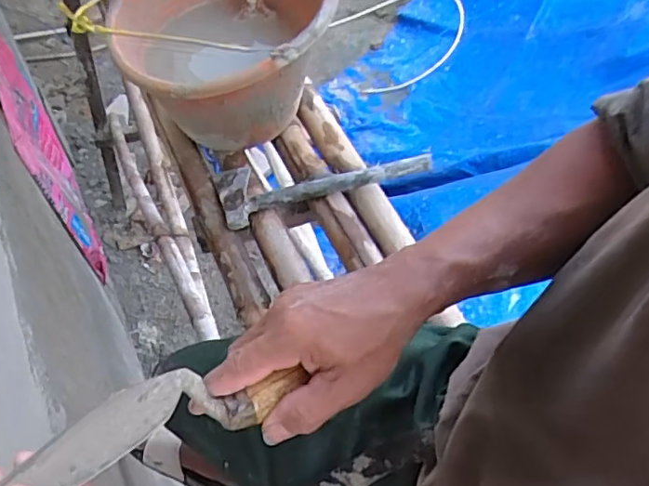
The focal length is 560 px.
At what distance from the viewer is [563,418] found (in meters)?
0.337

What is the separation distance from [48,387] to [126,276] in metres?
1.676

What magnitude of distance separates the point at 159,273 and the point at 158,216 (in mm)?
892

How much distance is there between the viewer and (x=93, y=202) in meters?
2.467

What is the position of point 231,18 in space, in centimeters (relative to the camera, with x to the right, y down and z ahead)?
(-12.9, -30.8, 74.1)

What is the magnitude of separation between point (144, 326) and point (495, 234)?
2.056 metres

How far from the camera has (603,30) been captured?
2.301m

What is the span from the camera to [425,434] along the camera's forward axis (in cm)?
48.9

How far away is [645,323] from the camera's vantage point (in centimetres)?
26.9

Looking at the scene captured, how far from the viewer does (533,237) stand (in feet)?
1.215

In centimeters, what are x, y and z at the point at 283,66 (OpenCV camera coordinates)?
(-4.7, -19.5, 60.8)

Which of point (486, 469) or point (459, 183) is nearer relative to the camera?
point (486, 469)

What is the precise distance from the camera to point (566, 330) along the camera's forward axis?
1.140ft

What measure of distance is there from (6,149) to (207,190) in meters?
0.555

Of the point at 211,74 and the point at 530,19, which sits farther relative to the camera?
the point at 530,19

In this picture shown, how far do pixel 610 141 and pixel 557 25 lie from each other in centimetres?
242.7

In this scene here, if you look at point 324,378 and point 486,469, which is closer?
point 324,378

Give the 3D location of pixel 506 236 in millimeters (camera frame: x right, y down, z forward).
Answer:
(108, -5, 367)

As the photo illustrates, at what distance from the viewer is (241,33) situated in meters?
0.773

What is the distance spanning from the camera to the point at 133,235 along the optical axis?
2409 mm

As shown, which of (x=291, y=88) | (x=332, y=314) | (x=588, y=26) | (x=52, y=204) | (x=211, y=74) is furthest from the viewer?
(x=588, y=26)

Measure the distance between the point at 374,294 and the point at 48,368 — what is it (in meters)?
0.568

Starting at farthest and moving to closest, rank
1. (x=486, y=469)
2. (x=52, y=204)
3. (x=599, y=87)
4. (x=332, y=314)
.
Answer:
1. (x=599, y=87)
2. (x=52, y=204)
3. (x=486, y=469)
4. (x=332, y=314)
